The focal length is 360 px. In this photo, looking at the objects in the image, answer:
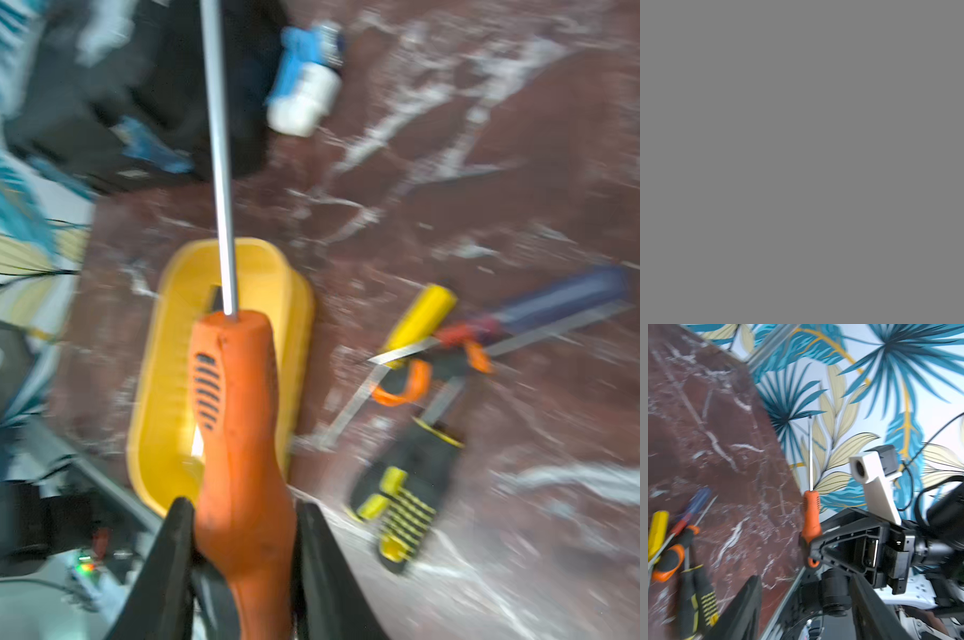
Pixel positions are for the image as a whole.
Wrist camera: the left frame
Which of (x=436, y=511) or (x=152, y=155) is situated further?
(x=152, y=155)

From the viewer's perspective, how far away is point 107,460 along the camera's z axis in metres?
0.466

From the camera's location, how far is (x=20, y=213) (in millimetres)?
564

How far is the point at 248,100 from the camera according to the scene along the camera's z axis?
370mm

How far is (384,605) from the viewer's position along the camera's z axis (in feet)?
0.920

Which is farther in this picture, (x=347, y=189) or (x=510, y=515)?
(x=347, y=189)

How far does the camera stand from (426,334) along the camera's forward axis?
0.292 metres

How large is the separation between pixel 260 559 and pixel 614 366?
0.257 m

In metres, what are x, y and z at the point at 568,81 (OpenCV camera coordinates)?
(0.170, -0.157, 0.289)

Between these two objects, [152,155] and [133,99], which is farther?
[152,155]

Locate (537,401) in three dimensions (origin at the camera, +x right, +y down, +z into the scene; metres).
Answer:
(0.136, 0.049, 0.263)

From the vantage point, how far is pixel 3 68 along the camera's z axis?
0.519 meters

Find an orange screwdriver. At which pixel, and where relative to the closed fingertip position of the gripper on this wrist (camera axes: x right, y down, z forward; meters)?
(236,410), offset (0.002, -0.033, -0.027)

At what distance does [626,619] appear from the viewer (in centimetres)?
22.9

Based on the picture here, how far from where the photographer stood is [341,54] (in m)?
0.386

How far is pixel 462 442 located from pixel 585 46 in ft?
0.888

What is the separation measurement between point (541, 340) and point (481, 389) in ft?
0.153

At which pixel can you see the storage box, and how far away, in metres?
(159, 387), 0.369 metres

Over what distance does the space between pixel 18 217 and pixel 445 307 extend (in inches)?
28.06
